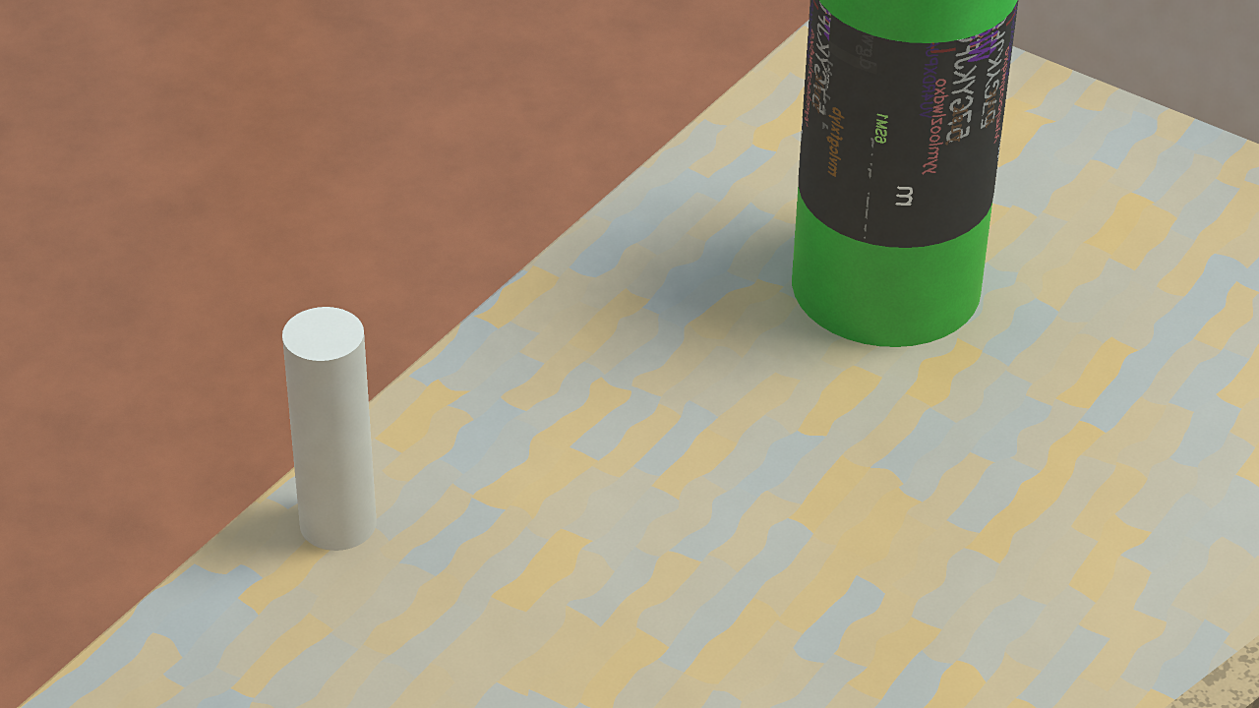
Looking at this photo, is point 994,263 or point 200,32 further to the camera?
point 200,32

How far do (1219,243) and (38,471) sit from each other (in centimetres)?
132.2

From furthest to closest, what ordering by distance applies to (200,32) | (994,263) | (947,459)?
(200,32), (994,263), (947,459)

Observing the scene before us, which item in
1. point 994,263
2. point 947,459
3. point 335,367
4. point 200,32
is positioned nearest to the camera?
point 335,367

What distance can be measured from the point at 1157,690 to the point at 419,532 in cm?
21.2

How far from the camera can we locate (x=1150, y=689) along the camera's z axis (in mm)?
774

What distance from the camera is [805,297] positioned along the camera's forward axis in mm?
886

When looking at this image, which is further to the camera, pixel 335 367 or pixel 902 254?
pixel 902 254

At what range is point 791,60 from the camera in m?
0.99

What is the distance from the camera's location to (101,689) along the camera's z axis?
0.77 m

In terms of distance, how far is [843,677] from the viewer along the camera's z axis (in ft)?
2.55

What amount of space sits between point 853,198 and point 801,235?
36 mm

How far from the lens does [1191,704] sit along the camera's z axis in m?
0.61

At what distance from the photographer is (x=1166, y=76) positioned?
1109 mm

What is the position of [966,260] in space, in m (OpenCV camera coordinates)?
(0.103, -0.029, 0.865)

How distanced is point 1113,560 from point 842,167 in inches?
5.51

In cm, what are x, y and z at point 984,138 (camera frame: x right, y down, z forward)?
(10.4, -6.4, 83.5)

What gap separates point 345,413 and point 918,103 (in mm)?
187

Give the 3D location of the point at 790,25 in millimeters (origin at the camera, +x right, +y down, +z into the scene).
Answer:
(142, -291, 2508)

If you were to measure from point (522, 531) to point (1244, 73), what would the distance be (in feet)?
1.35

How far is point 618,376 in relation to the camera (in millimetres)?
866

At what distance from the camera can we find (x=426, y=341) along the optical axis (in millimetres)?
2189
